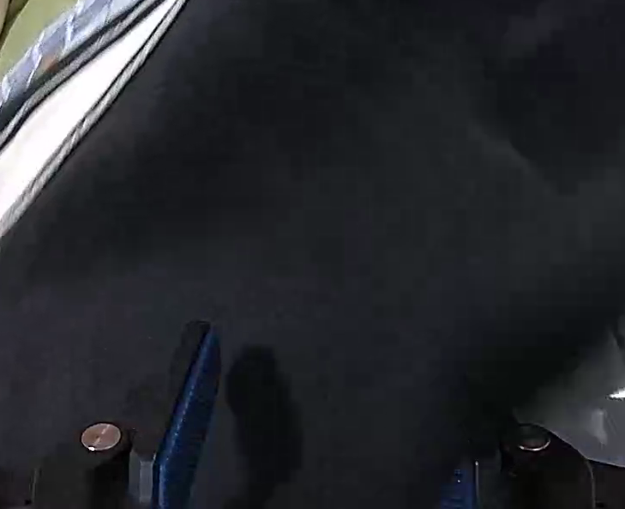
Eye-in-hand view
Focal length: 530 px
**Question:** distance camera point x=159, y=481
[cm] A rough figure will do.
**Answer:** That's 7 centimetres.

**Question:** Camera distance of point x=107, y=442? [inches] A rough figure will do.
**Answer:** Approximately 3 inches.

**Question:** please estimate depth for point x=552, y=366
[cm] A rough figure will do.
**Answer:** Depth: 11 centimetres.

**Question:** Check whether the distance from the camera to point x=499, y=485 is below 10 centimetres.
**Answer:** Yes.

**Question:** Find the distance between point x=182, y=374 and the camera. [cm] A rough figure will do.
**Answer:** 10 centimetres, roughly.

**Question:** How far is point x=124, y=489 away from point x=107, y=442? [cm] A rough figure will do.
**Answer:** I get 1 centimetre.

